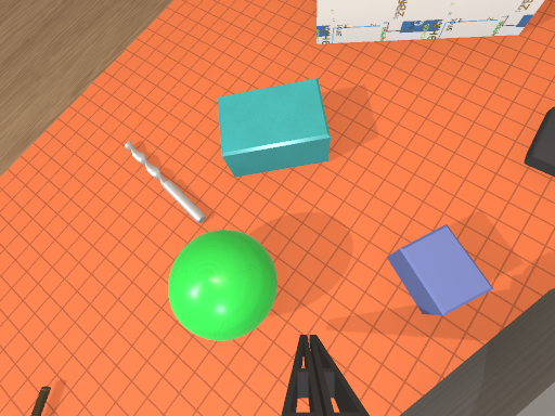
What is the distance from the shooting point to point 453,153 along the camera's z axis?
0.487ft

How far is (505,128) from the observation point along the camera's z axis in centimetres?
14.9

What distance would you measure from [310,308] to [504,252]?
0.291 ft

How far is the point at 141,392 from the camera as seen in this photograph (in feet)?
0.433

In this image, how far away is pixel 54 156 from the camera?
177 millimetres

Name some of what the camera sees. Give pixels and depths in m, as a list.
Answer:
- ball (222, 285): 0.100 m
- block (439, 272): 0.110 m

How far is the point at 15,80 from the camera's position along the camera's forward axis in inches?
42.50

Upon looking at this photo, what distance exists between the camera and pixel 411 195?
0.474 feet

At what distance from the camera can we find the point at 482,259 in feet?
0.432

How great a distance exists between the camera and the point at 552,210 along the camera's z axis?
13.5 centimetres

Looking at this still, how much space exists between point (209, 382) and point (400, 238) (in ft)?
0.349

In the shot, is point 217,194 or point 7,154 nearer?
point 217,194

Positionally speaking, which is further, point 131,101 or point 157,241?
point 131,101

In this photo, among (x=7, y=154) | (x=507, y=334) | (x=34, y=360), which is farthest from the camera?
(x=7, y=154)

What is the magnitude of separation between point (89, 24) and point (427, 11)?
137.7 centimetres

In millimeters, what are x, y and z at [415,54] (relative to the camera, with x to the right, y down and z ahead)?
(78, -86, 169)

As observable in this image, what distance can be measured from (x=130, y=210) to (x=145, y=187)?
1.4 centimetres

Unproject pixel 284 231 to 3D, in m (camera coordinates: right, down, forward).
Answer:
(0.003, 0.011, 0.146)
